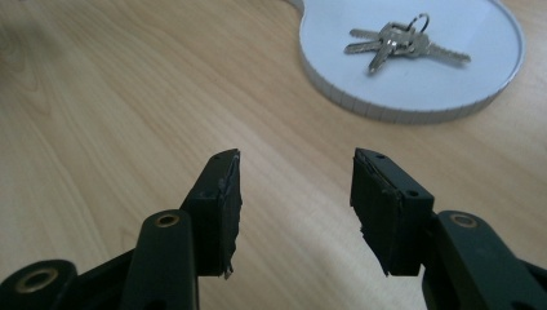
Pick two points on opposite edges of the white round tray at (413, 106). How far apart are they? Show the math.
Real span ≈ 15.7 cm
Opposite edges: (303, 62), (521, 62)
Span in the image = 521 - 303 = 218 px
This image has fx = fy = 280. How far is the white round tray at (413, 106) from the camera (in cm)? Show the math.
Depth = focal length · real span / span in the image = 280 · 15.7 / 218 = 20.2 cm
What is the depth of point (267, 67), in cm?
24.1
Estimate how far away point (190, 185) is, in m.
0.193
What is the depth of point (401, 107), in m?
0.190
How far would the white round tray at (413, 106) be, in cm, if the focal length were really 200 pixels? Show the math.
Depth = focal length · real span / span in the image = 200 · 15.7 / 218 = 14.4 cm
